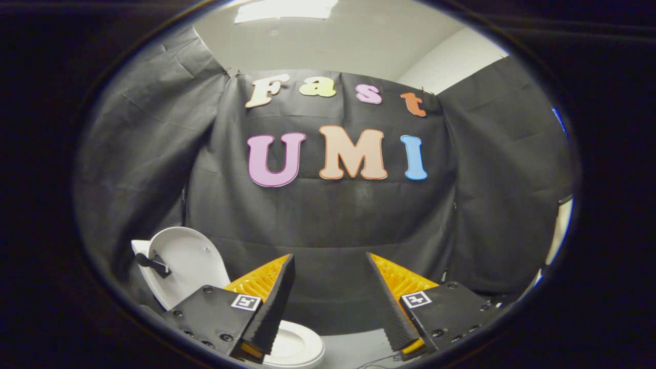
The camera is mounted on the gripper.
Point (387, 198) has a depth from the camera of 30 in.
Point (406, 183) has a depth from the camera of 31 in.
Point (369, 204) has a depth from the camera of 30 in.
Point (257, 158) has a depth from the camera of 29 in.
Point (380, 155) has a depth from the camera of 31 in.
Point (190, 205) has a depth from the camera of 24 in.
